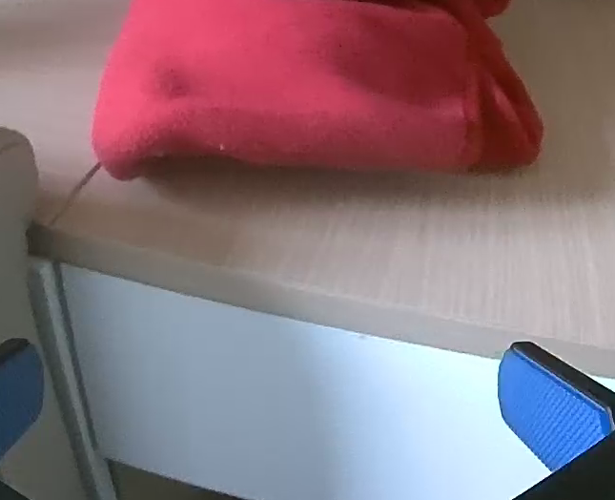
* **lens-to-surface at (273, 307) distance:** 30.7 centimeters
* **the surface at (153, 211) distance to camera:** 32.7 centimeters
* **the surface at (431, 233) depth (from camera):** 32.8 centimeters
